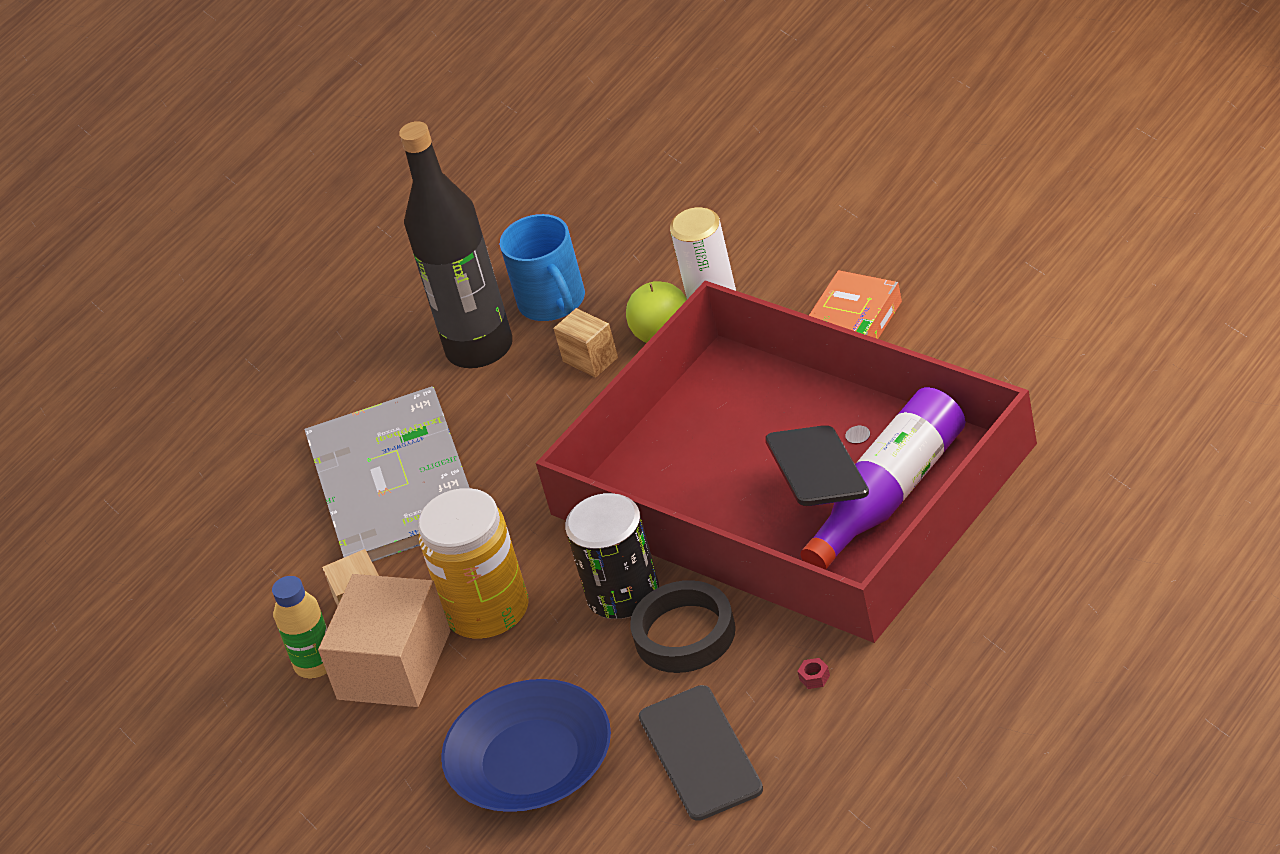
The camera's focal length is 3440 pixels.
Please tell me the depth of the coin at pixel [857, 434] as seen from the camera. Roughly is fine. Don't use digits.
Three hundred fifty-one centimetres
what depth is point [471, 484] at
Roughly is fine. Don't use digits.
Three hundred fifty-eight centimetres
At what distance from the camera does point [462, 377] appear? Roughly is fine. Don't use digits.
Three hundred seventy centimetres
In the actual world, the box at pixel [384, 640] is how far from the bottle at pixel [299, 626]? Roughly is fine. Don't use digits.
Nine centimetres
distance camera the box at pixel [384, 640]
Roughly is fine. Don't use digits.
Three hundred thirty-three centimetres
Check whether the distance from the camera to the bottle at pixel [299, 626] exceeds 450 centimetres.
No
